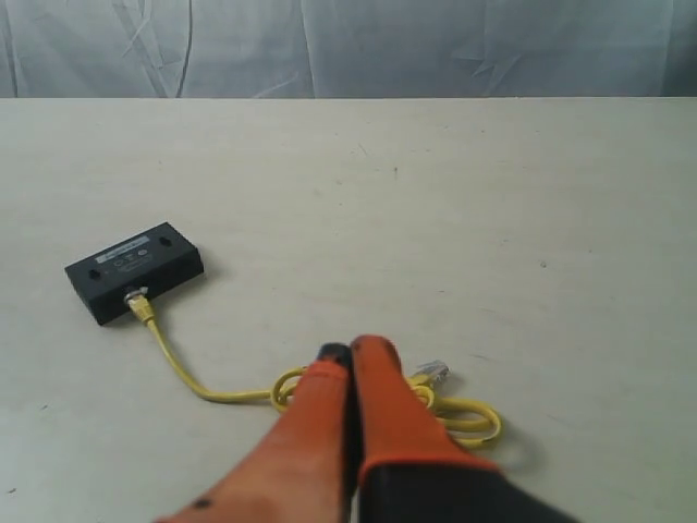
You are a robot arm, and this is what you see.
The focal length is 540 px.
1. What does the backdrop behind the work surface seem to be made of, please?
Wrinkled grey fabric
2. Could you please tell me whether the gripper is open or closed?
The gripper appears to be closed.
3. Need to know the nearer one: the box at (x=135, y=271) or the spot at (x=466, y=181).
The box at (x=135, y=271).
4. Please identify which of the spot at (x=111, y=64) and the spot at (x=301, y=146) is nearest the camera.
The spot at (x=301, y=146).
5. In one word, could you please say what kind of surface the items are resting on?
Table
